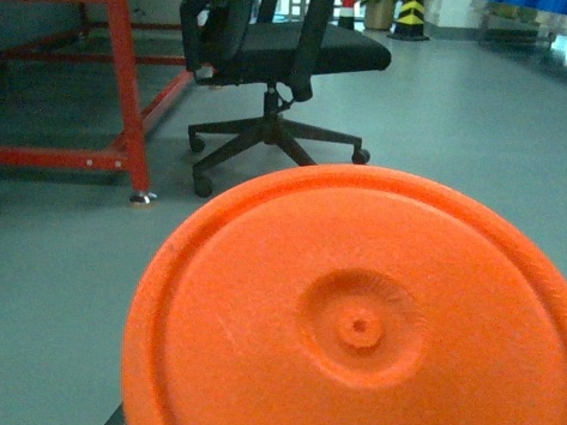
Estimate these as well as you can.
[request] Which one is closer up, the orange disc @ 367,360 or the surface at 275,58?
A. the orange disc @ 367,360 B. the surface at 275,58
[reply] A
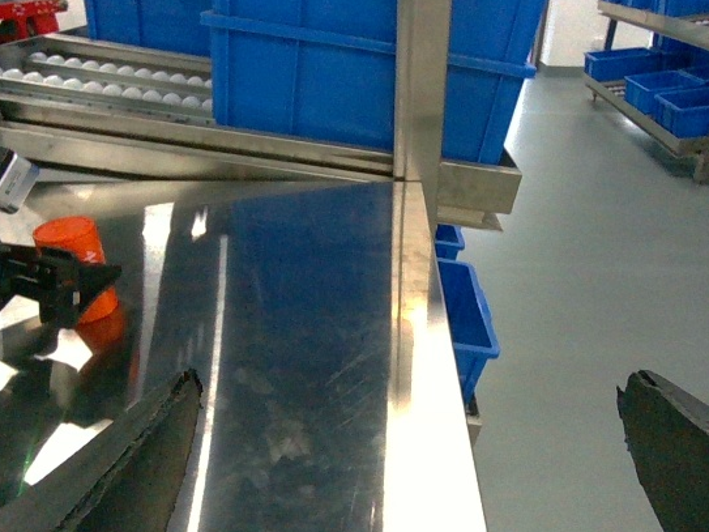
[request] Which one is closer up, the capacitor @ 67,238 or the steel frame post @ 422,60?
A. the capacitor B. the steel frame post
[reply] A
